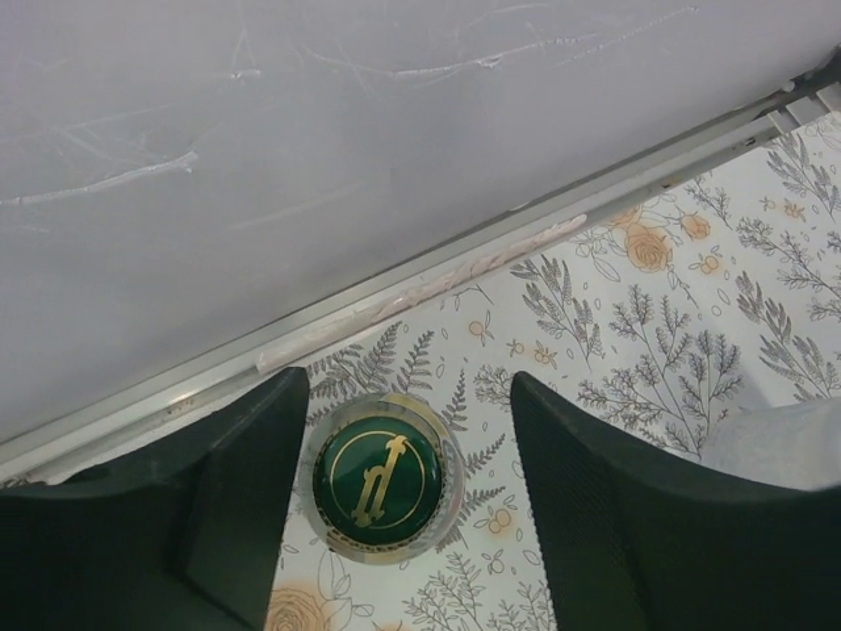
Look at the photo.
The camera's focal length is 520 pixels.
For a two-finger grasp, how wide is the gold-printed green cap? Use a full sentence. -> The true width of the gold-printed green cap is 2.5 centimeters.
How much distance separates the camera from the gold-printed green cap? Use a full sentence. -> From where the picture was taken, the gold-printed green cap is about 9.9 centimeters away.
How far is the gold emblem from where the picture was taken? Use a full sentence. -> The gold emblem sits 9.8 centimeters from the camera.
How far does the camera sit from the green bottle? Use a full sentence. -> From the look of it, the green bottle is 10.1 centimeters from the camera.
